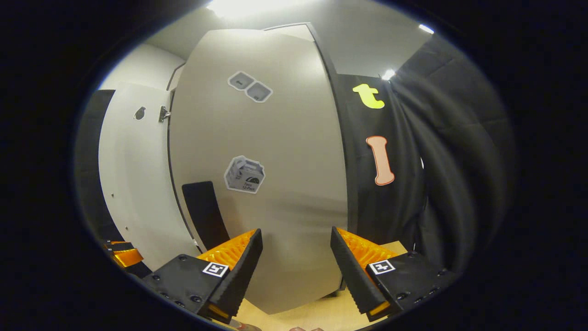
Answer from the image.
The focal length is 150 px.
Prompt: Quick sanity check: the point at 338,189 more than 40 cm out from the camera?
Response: No.

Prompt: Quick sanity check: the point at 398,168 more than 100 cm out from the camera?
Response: No.

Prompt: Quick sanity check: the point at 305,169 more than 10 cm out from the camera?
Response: Yes.

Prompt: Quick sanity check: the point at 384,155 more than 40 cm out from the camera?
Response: Yes.

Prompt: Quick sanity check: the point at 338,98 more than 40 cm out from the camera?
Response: No.

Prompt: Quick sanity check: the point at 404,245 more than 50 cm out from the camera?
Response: Yes.

